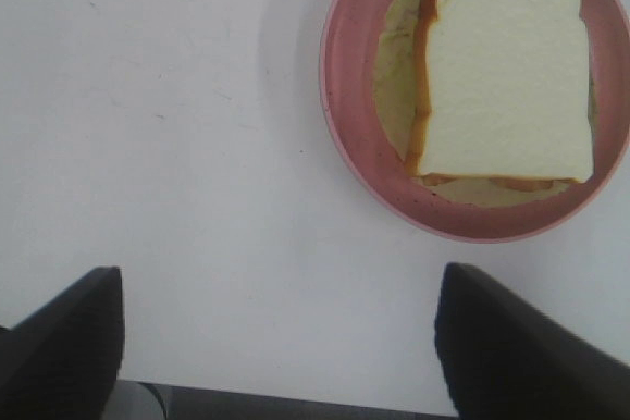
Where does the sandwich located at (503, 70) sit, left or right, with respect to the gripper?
right
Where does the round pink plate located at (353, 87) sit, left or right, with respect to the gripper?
right
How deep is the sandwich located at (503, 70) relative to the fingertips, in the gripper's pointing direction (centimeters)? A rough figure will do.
22cm
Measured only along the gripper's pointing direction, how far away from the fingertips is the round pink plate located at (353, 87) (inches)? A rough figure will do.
10in
